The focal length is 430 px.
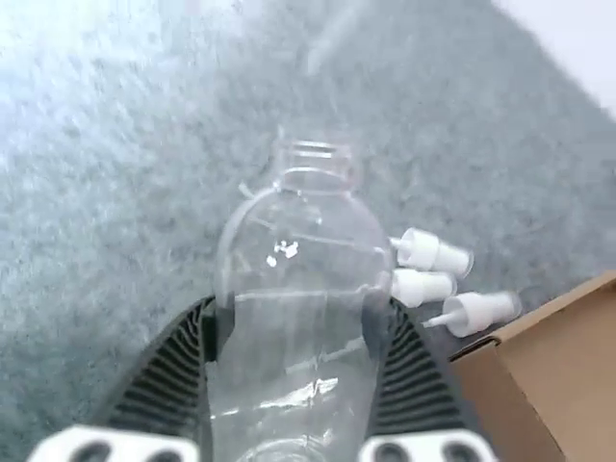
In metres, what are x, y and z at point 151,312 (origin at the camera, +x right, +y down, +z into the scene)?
(-0.083, 0.041, 0.220)

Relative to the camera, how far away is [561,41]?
42.4cm

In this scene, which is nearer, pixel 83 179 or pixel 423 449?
pixel 423 449

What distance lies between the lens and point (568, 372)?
0.254 meters

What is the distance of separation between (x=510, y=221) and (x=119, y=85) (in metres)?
0.278

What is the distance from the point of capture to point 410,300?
0.246 meters

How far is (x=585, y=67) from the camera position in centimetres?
41.7

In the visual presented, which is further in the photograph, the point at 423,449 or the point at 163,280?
the point at 163,280

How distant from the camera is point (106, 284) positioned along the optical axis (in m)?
0.222

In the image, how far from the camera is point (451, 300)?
251mm

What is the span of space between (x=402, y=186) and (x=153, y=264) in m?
0.166

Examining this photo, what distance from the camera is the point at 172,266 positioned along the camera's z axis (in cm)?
23.4

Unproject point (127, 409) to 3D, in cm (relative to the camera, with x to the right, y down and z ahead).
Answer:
(-3.6, 3.4, 8.3)

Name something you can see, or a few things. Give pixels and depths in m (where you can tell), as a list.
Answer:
- clear bottle [298,274]
- spray tops [431,274]: 0.259 m
- box [563,366]: 0.256 m

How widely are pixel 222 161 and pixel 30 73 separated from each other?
0.441 ft

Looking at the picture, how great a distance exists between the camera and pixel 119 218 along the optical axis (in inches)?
9.44

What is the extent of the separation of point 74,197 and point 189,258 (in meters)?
0.071

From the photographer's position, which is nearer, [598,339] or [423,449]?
[423,449]
